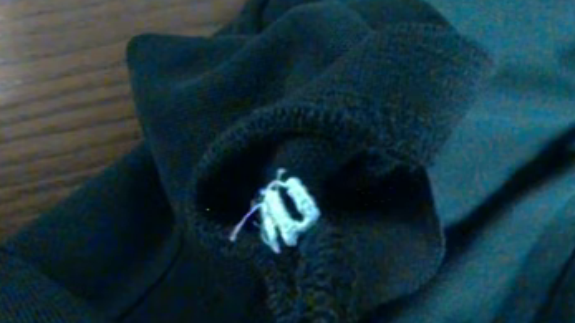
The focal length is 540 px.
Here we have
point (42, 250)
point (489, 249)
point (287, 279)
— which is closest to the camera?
point (287, 279)

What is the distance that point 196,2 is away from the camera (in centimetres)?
17.6

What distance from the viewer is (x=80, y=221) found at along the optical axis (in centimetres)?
16.1

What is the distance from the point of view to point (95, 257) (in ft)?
0.532

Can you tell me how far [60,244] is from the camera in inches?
6.24

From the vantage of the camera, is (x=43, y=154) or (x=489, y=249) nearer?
(x=43, y=154)

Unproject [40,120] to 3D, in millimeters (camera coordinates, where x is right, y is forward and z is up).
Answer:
(-77, 170, 13)

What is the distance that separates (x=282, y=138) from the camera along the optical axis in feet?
0.329

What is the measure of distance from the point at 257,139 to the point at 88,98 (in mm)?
94

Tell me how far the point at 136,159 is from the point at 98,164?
19mm

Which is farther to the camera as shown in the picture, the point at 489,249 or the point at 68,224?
the point at 489,249

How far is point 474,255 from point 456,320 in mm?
26

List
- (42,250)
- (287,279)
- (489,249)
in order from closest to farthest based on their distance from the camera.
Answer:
(287,279) → (42,250) → (489,249)

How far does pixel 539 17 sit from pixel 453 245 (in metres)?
0.095

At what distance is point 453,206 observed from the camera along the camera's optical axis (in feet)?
0.675

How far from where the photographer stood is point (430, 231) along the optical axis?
0.393 feet

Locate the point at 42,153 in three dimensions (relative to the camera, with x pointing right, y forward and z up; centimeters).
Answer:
(-7.7, 17.2, 0.3)

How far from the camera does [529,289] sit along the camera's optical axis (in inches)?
8.63

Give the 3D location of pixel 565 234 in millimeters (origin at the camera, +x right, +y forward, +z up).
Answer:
(116, 223, -30)

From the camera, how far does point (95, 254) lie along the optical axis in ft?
0.532

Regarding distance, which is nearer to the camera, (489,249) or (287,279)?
(287,279)

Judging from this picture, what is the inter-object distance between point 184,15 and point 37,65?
0.048m

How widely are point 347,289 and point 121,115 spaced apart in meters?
0.118
